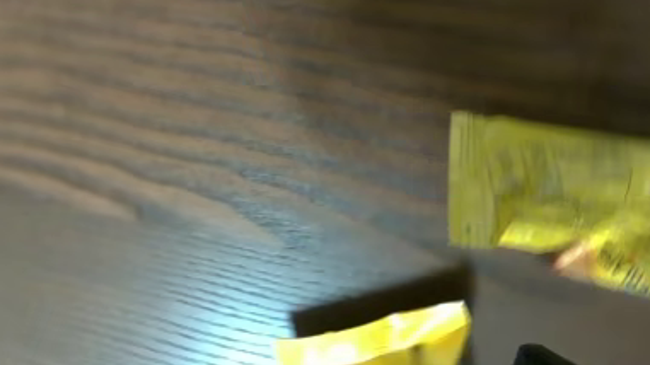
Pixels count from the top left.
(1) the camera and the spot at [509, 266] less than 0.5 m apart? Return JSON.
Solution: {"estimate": true}
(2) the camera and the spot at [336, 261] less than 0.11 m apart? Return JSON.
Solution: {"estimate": false}
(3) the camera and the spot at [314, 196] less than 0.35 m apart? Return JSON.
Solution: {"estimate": true}
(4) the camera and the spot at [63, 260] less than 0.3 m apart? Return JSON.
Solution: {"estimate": true}
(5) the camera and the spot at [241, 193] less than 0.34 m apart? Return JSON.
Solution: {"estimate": true}
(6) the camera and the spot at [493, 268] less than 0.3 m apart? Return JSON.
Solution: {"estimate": true}
